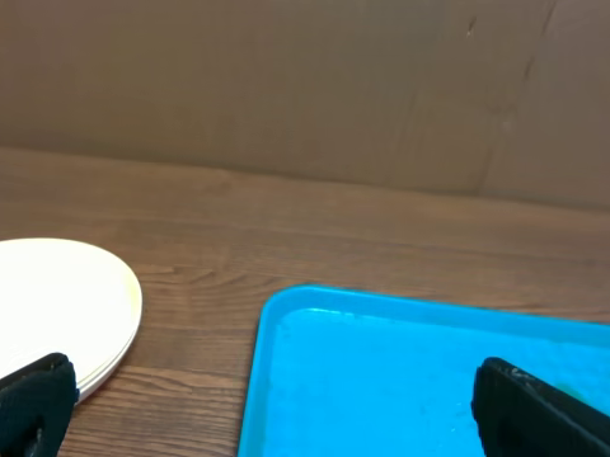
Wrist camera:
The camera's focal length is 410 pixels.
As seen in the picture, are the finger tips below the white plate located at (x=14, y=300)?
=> Yes.
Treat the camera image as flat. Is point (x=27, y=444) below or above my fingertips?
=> Below.
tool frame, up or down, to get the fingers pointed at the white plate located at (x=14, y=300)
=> Down.
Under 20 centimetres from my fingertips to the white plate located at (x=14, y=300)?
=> No.
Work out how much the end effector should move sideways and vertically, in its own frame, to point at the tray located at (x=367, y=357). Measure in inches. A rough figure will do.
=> 3 inches to the right, 6 inches down.
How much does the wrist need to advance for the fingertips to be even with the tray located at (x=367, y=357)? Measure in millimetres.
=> Approx. 175 millimetres.
